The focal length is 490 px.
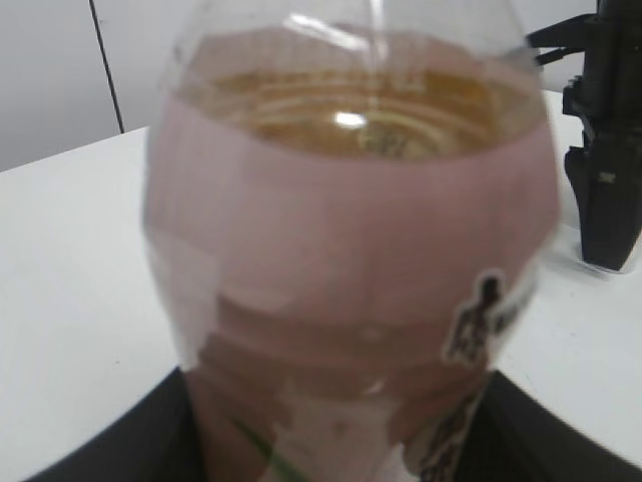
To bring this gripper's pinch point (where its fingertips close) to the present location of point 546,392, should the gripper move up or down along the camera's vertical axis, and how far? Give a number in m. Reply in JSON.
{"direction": "down", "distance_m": 0.040}

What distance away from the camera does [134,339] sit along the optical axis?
25.7 cm

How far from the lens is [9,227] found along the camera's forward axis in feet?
1.153

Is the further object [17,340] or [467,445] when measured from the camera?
[17,340]

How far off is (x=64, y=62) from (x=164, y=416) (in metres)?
0.525

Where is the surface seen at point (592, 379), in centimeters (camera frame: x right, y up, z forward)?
(12.5, -7.1, 23.0)

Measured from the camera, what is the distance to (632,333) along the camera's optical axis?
0.254m

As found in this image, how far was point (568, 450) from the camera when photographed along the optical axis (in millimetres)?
72

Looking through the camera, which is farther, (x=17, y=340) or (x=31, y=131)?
(x=31, y=131)

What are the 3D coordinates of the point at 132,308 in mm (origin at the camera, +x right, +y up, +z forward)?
(-106, -47, 278)

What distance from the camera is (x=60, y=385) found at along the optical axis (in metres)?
0.232

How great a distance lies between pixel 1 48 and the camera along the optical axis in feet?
1.533

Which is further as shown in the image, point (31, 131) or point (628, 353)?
point (31, 131)

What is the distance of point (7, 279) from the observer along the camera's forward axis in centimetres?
30.0

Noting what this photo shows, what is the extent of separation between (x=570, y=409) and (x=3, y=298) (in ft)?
0.986

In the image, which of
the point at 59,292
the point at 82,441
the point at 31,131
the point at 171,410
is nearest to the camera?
the point at 171,410

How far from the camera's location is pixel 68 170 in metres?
0.427

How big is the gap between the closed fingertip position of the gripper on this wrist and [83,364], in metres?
0.174

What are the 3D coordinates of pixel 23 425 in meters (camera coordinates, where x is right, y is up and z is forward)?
(-0.128, -0.086, 0.214)

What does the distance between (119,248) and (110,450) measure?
0.907 ft

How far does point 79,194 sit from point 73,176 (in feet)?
0.118

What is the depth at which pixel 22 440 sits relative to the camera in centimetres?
20.8

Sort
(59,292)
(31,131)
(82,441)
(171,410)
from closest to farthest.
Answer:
(171,410), (82,441), (59,292), (31,131)

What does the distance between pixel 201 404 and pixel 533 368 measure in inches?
7.64

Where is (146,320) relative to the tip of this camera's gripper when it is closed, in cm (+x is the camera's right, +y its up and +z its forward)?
(-9.7, -1.7, 15.0)

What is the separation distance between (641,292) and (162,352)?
0.866 ft

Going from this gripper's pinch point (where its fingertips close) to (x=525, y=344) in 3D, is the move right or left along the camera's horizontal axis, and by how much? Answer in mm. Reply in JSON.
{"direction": "right", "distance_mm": 99}
